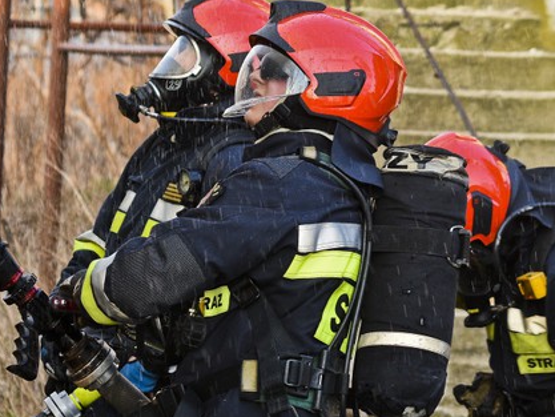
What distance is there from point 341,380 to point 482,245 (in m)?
1.80

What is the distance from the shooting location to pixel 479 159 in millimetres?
8601

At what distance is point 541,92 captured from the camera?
1611cm

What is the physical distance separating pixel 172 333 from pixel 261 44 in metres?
0.79

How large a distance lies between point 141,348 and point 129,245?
3.19 feet

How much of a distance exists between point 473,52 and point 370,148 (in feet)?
31.0

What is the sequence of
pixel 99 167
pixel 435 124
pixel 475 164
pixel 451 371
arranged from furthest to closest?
pixel 99 167 → pixel 435 124 → pixel 451 371 → pixel 475 164

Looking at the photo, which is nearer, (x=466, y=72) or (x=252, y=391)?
(x=252, y=391)

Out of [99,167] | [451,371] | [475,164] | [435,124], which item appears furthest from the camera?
[99,167]

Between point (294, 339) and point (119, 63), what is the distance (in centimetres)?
1432

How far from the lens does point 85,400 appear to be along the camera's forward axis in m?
8.61

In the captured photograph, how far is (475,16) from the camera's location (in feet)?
55.5

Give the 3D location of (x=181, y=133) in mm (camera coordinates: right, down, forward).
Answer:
(-318, -247, 9189)

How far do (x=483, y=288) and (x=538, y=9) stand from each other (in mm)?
8752

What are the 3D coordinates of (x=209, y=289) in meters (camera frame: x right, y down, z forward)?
(-0.16, 0.19, 6.54)

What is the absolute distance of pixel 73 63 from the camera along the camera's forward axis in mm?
21804

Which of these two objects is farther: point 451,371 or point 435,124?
point 435,124

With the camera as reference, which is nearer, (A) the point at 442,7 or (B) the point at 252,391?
(B) the point at 252,391

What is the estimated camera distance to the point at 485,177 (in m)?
8.48

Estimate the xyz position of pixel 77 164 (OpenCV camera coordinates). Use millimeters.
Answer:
(-1306, -287, 18099)

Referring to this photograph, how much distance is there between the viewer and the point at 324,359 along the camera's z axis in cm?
662

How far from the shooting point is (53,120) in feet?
50.2

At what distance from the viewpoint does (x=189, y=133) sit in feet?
30.1
